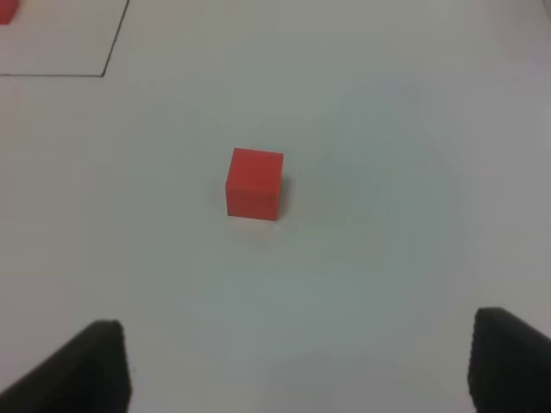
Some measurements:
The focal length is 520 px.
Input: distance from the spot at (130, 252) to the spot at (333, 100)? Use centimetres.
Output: 24.3cm
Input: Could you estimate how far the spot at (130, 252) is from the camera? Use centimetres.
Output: 39.7cm
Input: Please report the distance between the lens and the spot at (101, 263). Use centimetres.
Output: 39.0cm
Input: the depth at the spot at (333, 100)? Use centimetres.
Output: 51.0cm
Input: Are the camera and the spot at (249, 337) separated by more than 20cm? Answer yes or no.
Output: yes
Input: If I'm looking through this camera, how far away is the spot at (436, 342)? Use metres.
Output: 0.361m
